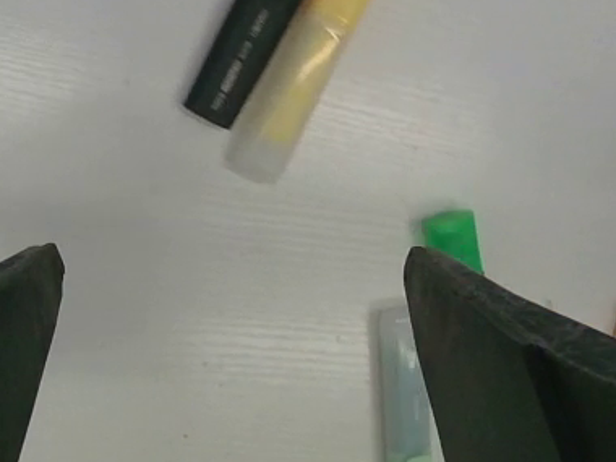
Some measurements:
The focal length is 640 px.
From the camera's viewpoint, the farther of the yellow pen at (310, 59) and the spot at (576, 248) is the spot at (576, 248).
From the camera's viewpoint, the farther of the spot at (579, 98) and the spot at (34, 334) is the spot at (579, 98).
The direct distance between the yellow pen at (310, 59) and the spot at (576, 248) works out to 187 mm.
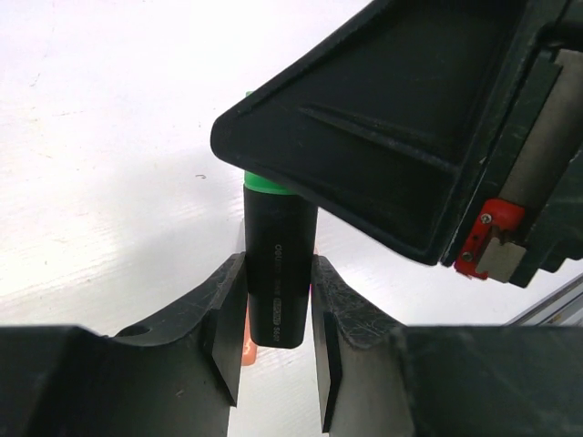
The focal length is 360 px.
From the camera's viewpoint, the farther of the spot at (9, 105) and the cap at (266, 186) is the spot at (9, 105).
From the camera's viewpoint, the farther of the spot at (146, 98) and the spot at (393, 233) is the spot at (146, 98).
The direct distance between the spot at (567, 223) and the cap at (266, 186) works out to 82 mm.
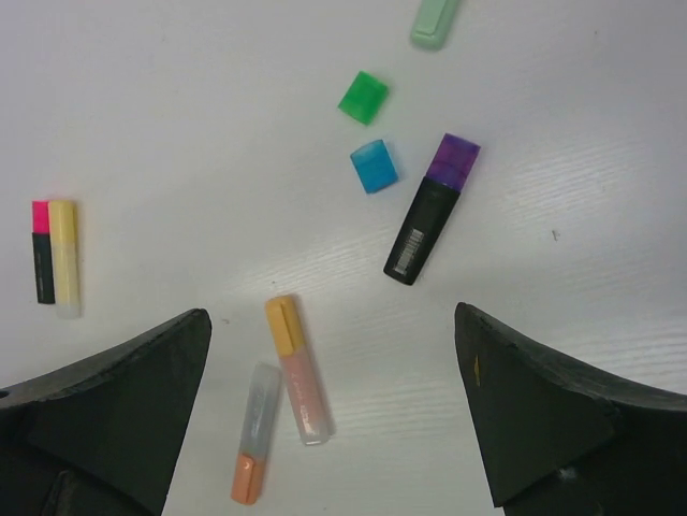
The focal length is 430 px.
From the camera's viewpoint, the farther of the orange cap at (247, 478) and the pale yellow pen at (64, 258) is the pale yellow pen.
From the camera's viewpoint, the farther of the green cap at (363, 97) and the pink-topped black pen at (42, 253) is the pink-topped black pen.
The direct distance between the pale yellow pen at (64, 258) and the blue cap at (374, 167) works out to 318 mm.
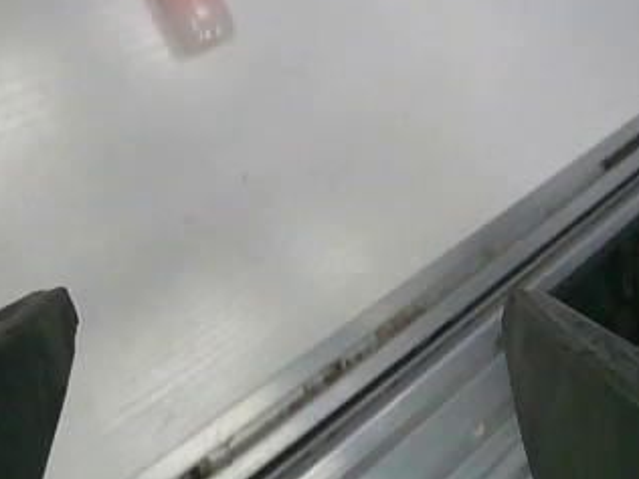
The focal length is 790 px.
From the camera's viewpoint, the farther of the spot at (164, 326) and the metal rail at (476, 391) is the metal rail at (476, 391).
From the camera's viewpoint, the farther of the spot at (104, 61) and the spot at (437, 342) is the spot at (437, 342).
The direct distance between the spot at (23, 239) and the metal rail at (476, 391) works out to 223 mm.
